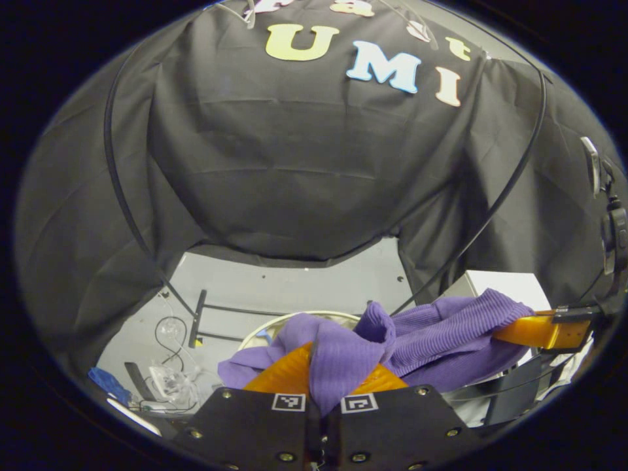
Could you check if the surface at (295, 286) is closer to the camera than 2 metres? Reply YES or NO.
YES

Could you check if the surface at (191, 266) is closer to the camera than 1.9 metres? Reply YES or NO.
YES

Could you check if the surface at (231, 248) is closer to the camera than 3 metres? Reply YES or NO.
YES

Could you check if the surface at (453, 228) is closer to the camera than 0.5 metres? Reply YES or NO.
NO

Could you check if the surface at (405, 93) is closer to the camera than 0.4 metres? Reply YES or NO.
NO

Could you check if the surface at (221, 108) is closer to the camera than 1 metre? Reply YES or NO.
YES

